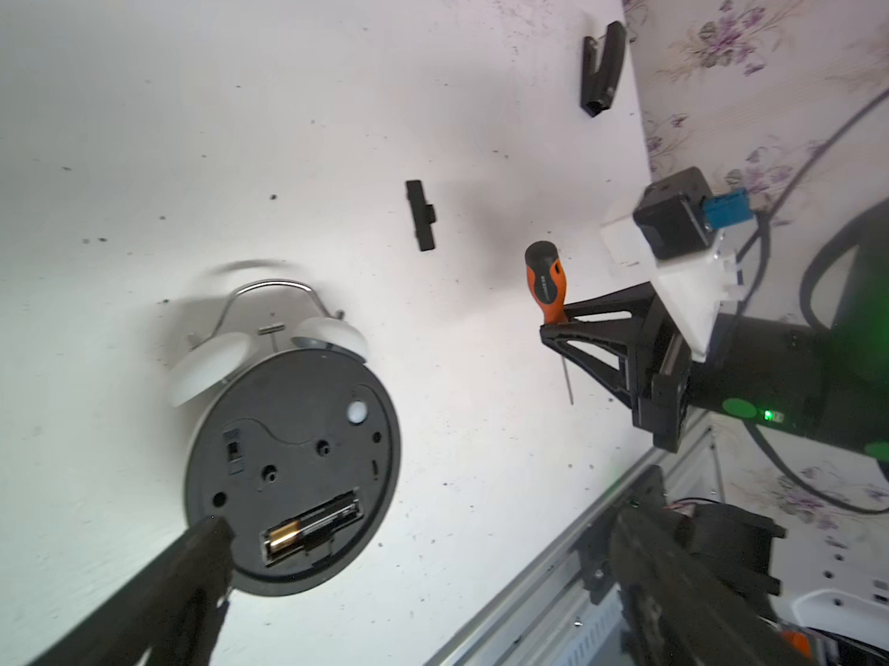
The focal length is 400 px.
the battery seen at <310, 527> forward separation from the fingertips along the gripper's axis - 3.1 inches
